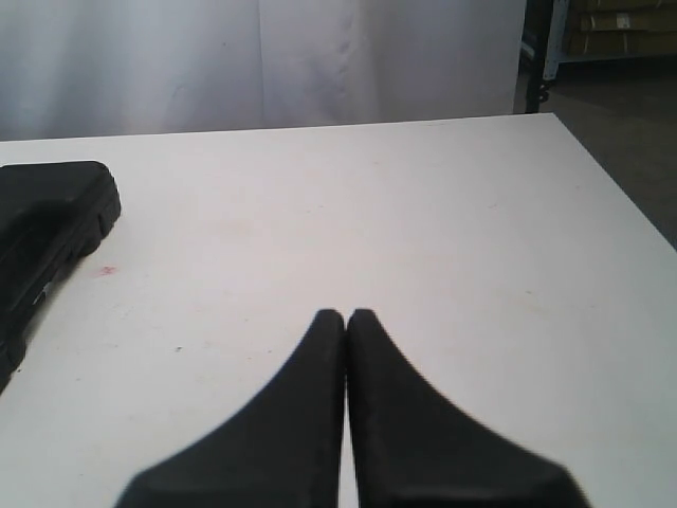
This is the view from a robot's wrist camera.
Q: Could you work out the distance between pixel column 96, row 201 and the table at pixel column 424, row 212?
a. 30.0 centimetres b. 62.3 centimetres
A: a
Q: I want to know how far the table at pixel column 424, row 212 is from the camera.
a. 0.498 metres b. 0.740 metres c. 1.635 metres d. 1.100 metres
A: a
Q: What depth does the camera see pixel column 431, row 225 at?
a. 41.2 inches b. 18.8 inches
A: b
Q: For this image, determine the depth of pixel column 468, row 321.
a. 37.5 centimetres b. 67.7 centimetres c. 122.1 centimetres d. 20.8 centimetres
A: a
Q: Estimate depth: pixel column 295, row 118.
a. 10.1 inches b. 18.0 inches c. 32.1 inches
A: c
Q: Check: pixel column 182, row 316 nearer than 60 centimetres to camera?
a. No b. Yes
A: b
